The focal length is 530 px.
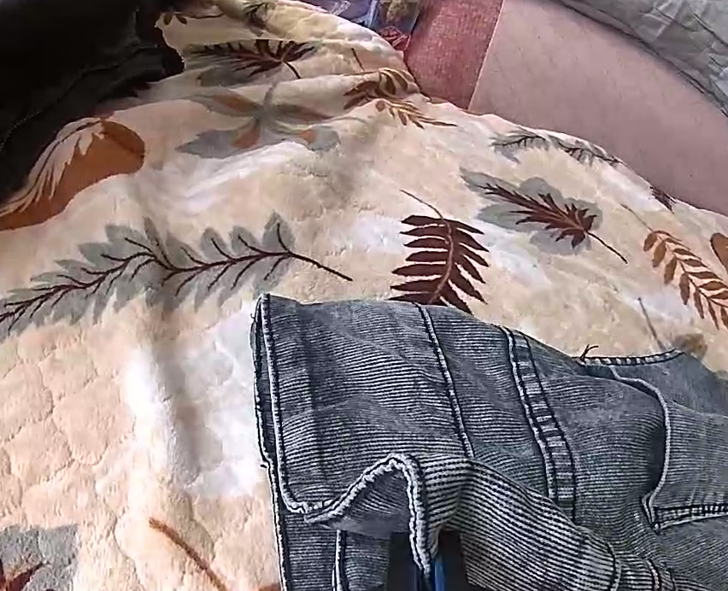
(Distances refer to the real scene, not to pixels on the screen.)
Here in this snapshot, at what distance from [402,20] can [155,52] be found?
313 millimetres

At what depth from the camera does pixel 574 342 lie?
31.1 centimetres

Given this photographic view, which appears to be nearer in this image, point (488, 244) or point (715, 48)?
point (488, 244)

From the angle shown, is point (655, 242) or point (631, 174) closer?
point (655, 242)

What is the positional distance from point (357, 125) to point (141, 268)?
245 millimetres

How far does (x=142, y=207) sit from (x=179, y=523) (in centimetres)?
18.5

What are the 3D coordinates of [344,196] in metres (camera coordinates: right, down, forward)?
(-0.014, -0.068, 0.350)

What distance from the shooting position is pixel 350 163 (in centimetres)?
38.5

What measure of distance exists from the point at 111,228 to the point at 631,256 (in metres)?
0.410

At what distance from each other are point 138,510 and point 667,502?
7.62 inches

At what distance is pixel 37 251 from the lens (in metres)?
0.254

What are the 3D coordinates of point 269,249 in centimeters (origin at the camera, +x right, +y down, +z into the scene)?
(-5.1, -2.6, 28.1)

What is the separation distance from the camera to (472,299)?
31.3cm

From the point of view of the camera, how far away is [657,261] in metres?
0.438

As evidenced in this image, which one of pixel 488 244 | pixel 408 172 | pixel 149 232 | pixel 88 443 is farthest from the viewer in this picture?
pixel 408 172

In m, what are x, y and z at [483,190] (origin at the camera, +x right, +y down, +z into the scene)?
(0.098, -0.091, 0.430)

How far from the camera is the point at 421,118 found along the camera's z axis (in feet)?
1.747

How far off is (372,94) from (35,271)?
15.24 inches

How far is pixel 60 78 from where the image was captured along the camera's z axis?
1.045 ft

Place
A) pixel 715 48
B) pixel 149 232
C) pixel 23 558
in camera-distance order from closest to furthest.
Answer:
1. pixel 23 558
2. pixel 149 232
3. pixel 715 48

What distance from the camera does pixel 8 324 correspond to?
0.213 m

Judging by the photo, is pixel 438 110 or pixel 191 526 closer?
pixel 191 526

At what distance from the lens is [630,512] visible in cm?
15.4
